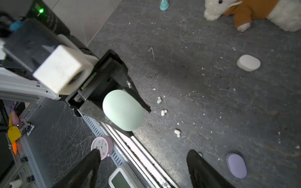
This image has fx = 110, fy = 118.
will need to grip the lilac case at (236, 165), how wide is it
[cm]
Approximately 4.8 centimetres
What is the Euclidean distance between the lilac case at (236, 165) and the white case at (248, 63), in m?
Approximately 0.309 metres
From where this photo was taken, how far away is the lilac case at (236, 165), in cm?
Approximately 30.9 centimetres
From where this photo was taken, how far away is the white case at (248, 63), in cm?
Approximately 35.5 centimetres
